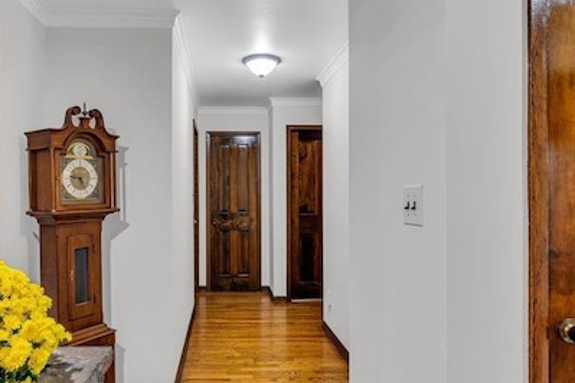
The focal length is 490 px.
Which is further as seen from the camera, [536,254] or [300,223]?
[300,223]

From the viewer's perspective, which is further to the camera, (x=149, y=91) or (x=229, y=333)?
(x=229, y=333)

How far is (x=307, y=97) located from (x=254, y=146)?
1069mm

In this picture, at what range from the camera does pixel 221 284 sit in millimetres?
6162

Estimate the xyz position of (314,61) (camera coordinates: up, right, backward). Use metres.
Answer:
(1.06, 0.21, -4.02)

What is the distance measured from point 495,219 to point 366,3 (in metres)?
1.06

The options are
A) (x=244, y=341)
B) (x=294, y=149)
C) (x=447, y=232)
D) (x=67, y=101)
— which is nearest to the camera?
(x=447, y=232)

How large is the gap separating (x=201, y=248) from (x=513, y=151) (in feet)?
16.9

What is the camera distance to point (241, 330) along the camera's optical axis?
4.46m

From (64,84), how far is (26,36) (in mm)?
346

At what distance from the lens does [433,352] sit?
56.8 inches

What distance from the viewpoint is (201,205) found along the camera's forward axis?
20.1ft

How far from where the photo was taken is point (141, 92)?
112 inches

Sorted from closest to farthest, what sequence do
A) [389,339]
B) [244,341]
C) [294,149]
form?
1. [389,339]
2. [244,341]
3. [294,149]

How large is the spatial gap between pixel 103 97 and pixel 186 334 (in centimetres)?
213

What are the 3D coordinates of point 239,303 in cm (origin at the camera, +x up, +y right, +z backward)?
(-126, -55, -553)

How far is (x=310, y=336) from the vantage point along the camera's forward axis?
4.33 metres

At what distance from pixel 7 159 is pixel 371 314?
187 cm

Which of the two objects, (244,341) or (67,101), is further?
(244,341)

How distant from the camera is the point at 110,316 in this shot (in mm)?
2874

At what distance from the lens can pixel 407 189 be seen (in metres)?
1.62

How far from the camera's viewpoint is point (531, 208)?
4.61 feet

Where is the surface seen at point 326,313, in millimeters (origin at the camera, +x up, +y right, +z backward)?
(-1083, 334, -4450)
